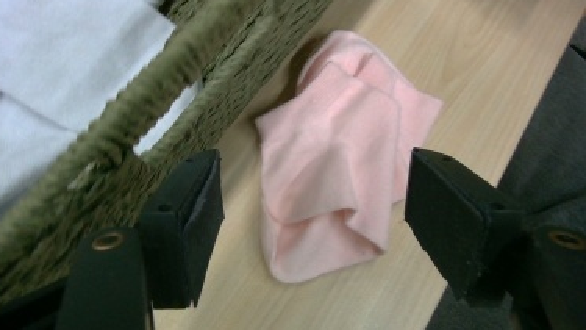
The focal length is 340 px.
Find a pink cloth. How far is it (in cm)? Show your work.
Location: (341, 135)
Edge pixels: (283, 281), (374, 48)
Size in pixels = sqrt((374 - 283)^2 + (281 - 48)^2) = 250 px
Actual size: about 15.6 cm
Distance from the camera = focal length * actual size / size in pixels = 340 * 15.6 / 250 = 21.2 cm
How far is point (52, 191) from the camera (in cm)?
7.7
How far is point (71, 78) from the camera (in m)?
0.170
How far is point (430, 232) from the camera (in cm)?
8.9
